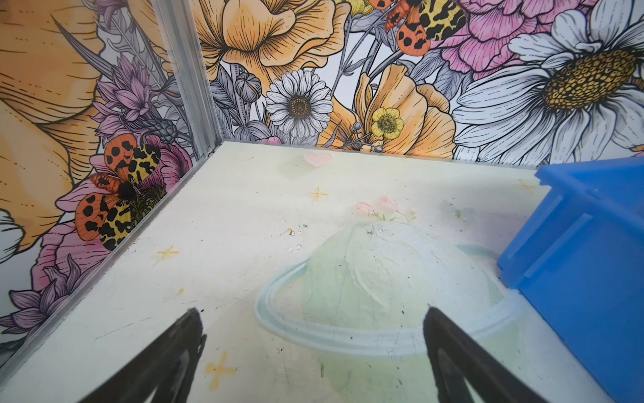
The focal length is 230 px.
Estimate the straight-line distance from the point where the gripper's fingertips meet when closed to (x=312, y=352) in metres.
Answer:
0.112

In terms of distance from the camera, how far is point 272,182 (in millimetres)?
348

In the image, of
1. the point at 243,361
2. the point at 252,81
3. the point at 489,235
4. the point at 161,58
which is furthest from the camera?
the point at 252,81

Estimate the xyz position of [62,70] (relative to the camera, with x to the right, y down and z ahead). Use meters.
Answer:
(-0.259, -0.119, 0.231)

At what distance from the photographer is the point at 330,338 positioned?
0.190 metres

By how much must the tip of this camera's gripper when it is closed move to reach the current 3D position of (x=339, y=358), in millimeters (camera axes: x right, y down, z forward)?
(20, 71, 85)

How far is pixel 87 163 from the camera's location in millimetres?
262

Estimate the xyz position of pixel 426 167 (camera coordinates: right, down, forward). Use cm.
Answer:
(19.1, -4.3, 38.8)

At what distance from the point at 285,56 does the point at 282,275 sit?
1.088 feet

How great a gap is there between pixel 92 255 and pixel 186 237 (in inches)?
4.95

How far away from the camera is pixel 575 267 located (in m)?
0.175

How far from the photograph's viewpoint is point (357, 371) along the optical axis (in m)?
0.174

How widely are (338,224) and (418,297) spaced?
0.115m

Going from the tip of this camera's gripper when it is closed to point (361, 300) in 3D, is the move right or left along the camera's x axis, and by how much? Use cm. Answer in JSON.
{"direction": "right", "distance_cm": 4.5}

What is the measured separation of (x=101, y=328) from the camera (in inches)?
7.56

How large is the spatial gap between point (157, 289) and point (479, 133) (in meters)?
0.523

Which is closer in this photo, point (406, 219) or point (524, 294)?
point (524, 294)

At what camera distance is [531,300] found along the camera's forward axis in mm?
213

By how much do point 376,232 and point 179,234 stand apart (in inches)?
9.33

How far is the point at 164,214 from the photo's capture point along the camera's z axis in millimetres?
293

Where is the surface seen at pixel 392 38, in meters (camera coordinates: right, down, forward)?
(0.119, -0.223, 0.345)

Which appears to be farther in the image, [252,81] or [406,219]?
[252,81]

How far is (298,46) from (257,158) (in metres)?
0.186

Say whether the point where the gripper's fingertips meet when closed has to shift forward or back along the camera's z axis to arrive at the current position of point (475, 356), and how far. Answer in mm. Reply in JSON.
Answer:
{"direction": "back", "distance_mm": 25}

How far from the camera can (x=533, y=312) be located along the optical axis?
20.8cm

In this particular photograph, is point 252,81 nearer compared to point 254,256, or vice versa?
point 254,256

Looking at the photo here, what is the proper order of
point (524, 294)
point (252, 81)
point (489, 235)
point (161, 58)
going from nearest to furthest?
point (524, 294)
point (489, 235)
point (161, 58)
point (252, 81)
